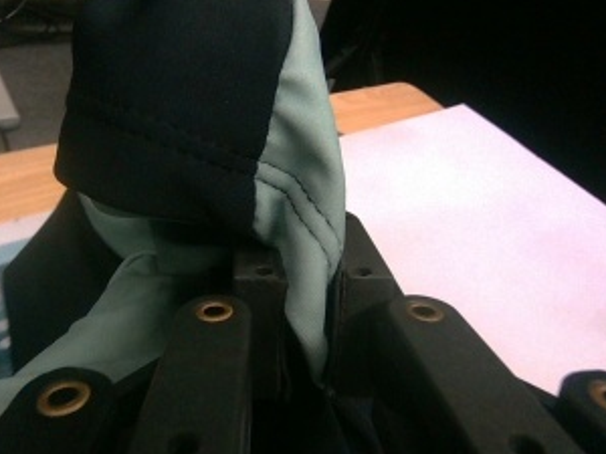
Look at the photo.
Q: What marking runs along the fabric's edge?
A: A line of dark stitching runs along the fabric near its edge.
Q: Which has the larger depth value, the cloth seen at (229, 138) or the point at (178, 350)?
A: The cloth seen at (229, 138)
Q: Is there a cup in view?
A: No, there is no cup in view.
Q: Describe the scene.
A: A black gripper is holding a piece of dark and pale green fabric that hangs between its fingers. Behind it is a wooden surface with a large, pale pinkish-white sheet on it. The background at the upper right is very dark.
